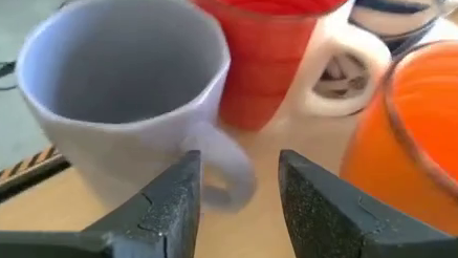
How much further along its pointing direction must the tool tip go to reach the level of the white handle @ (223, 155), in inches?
0.6 in

